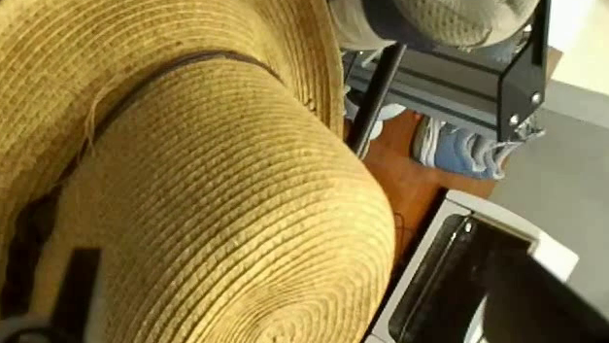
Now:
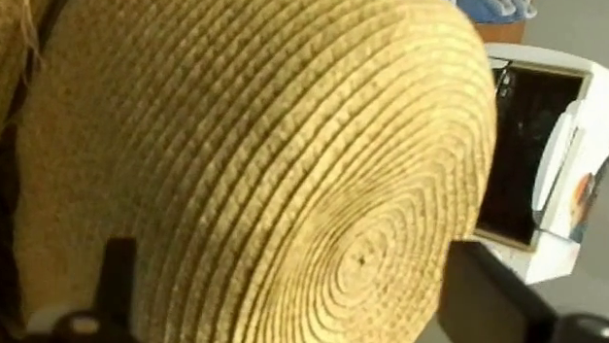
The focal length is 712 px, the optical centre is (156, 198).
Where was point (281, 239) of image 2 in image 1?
[219, 308]
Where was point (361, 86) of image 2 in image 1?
[293, 224]
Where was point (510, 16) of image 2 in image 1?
[479, 173]
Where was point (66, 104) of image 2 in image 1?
[101, 182]
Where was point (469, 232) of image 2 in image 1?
[360, 342]
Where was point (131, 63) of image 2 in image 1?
[152, 169]
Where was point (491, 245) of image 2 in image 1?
out of view
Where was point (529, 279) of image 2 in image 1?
out of view
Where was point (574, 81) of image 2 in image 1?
[522, 243]
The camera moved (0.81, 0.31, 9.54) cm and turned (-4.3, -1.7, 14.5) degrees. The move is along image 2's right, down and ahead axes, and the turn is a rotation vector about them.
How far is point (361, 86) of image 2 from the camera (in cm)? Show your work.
Match in image 1: (293, 224)
Lens distortion: small
Corrected for the turn = (293, 224) rotated by (4.3, 1.7, -14.5) degrees = (311, 133)
Shift in x = 311 − 361 = -50 px
Pixels from centre = 311 − 156 = 155 px
Depth = (focal length × move right − pixels from centre × move ahead) / shift = (712 × 0.81 − 155 × 9.54) / (-50) = (576.72 − 1478.7) / (-50) = -901.98 / (-50) = 18.0 cm
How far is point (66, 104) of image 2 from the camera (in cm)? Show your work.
Match in image 1: (101, 182)
Lens distortion: small
Corrected for the turn = (101, 182) rotated by (4.3, 1.7, -14.5) degrees = (113, 141)
Shift in x = 113 − 66 = 47 px
Pixels from centre = 113 − 156 = -43 px
Depth = (focal length × move right − pixels from centre × move ahead) / shift = (712 × 0.81 − (-43) × 9.54) / 47 = (576.72 − (-410.22)) / 47 = 986.94 / 47 = 21.0 cm
